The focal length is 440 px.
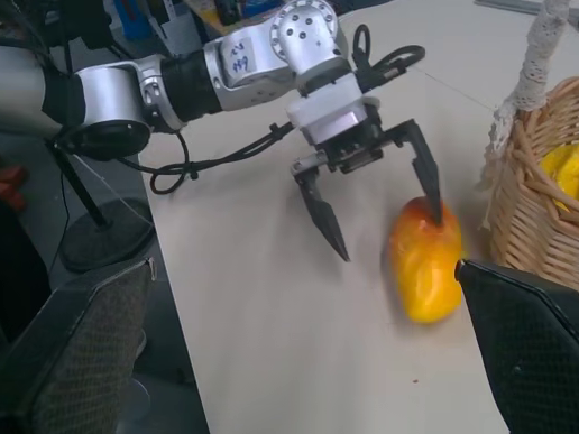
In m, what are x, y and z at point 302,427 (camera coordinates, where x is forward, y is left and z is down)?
(0.286, -0.009, 0.139)

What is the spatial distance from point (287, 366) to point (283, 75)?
0.227m

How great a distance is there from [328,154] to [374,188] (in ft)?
0.369

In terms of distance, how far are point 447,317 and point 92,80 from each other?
337 millimetres

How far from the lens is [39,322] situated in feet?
0.213

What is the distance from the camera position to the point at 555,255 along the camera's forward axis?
10.47 inches

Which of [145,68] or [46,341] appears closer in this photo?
[46,341]

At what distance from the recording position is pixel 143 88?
380 mm

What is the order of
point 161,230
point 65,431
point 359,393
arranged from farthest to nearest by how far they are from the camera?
point 161,230, point 359,393, point 65,431

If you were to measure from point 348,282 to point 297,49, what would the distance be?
185 mm

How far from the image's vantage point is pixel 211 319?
370 millimetres

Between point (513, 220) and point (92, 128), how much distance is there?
32.4 cm

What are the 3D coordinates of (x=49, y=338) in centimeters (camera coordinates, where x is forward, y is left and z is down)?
(6.2, 3.5, 1.7)

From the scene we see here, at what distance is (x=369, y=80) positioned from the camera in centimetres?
34.8

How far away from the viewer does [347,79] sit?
32.3cm

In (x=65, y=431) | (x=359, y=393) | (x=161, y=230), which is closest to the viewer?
(x=65, y=431)

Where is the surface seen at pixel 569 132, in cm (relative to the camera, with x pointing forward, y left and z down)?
(33.8, -21.0, -6.3)

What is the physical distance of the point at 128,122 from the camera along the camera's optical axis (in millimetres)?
371

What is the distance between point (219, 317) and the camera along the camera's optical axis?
0.369 metres

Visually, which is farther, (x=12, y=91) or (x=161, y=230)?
(x=161, y=230)

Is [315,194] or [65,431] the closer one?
[65,431]

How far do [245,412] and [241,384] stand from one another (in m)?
0.022

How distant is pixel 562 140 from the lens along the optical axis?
34.0cm
